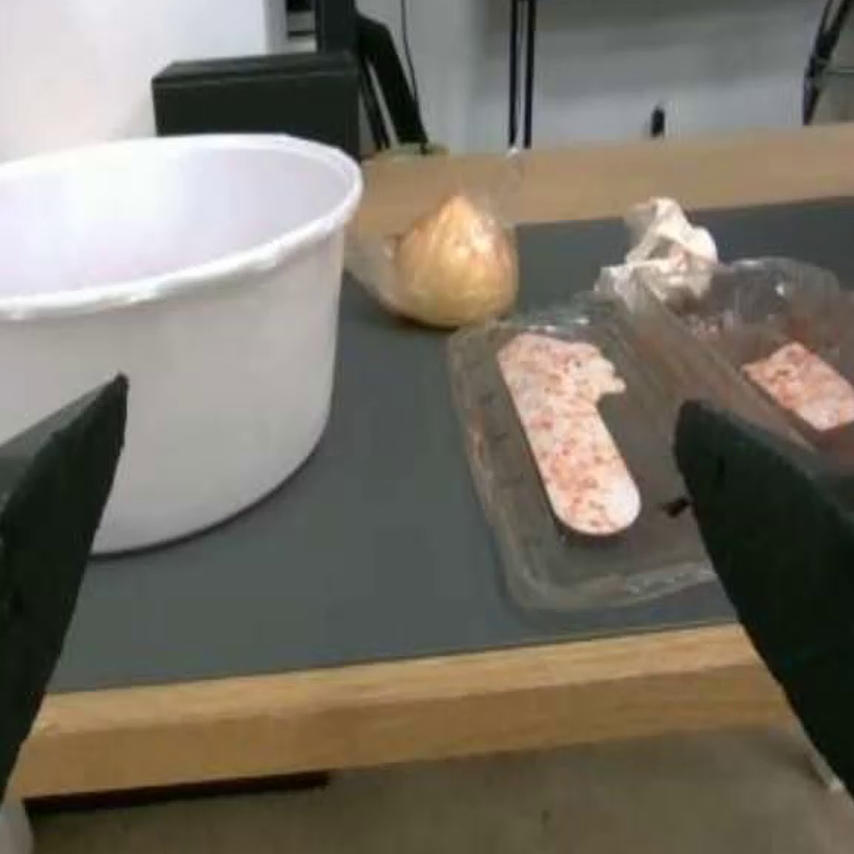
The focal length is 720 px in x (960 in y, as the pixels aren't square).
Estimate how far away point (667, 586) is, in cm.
26.0
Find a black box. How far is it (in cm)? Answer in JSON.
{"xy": [263, 93], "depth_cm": 68.7}
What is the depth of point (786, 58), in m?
2.959
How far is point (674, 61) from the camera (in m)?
2.932
